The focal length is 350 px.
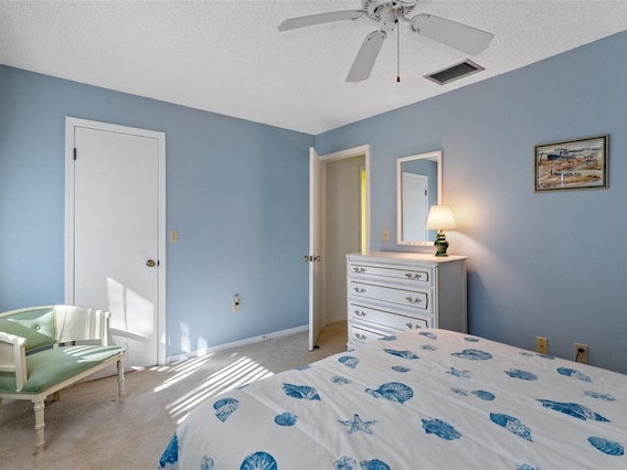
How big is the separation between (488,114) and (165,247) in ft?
9.58

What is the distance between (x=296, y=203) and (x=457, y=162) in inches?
74.3

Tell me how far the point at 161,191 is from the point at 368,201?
6.43ft

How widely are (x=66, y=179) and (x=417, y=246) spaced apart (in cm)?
290

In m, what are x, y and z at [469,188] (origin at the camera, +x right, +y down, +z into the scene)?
(1.26, -0.38, 2.81)

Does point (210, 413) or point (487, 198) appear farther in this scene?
point (487, 198)

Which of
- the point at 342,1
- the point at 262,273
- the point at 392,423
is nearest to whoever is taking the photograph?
the point at 392,423

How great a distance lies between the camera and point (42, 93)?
267 cm

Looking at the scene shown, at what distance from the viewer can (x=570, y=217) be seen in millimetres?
2260

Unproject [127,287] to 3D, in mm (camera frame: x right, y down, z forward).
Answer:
(-1562, 442, 3030)

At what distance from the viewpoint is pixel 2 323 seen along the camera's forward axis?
2280mm

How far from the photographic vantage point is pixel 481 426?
38.4 inches

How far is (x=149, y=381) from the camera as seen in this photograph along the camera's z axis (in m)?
2.86

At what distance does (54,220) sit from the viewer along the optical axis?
8.90ft

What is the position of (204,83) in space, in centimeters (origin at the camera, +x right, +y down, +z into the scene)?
(-85, -119, 281)

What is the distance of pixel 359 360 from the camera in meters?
1.49

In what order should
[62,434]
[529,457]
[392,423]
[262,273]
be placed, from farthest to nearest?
[262,273], [62,434], [392,423], [529,457]

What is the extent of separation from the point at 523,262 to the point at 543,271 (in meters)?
0.14

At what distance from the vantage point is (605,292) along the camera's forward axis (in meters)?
2.12

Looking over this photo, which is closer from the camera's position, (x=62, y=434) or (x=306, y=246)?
(x=62, y=434)

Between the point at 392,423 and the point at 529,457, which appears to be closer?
the point at 529,457

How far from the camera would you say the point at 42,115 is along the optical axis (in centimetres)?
267

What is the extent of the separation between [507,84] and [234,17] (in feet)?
6.43
